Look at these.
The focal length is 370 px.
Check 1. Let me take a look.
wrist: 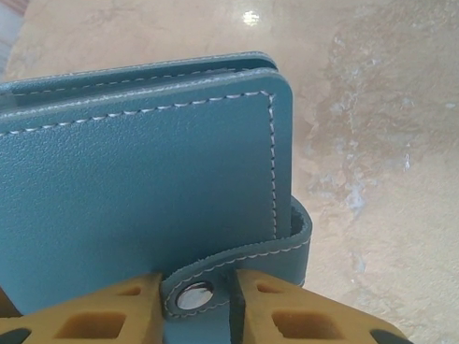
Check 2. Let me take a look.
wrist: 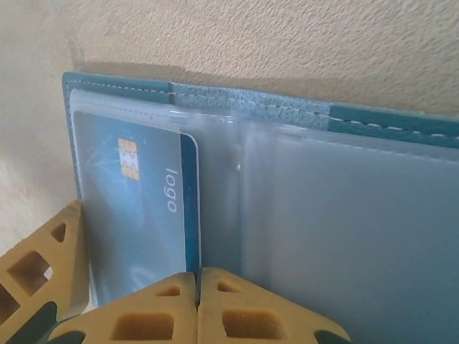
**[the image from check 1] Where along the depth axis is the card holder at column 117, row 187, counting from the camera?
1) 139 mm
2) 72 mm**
2)

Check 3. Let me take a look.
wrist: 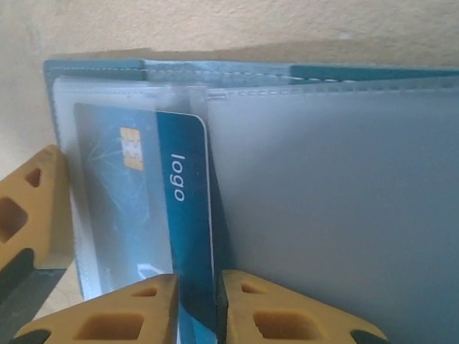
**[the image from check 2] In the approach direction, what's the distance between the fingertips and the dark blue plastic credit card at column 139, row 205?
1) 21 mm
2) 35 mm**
1)

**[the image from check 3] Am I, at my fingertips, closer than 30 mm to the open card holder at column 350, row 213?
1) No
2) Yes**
1)

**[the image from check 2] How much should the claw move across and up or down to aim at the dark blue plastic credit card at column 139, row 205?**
18 mm to the left / 11 mm up

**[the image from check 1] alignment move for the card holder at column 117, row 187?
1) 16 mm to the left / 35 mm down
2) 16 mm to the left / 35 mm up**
2)

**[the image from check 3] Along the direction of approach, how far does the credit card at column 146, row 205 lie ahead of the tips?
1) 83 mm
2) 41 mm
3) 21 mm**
3)

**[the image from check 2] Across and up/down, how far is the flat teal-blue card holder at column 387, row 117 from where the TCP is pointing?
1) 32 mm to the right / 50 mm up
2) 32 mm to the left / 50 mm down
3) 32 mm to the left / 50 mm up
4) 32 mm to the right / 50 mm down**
1)

